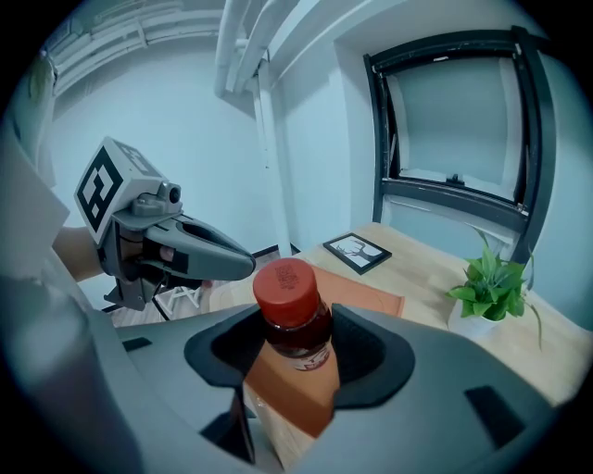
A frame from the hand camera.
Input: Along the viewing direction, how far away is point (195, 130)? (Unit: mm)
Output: about 1017 mm
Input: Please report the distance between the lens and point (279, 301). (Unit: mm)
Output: about 66 mm
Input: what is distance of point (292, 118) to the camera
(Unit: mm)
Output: about 981 mm
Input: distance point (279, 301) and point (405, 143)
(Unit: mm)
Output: about 1167 mm
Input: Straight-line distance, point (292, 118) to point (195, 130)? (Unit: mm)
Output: about 990 mm
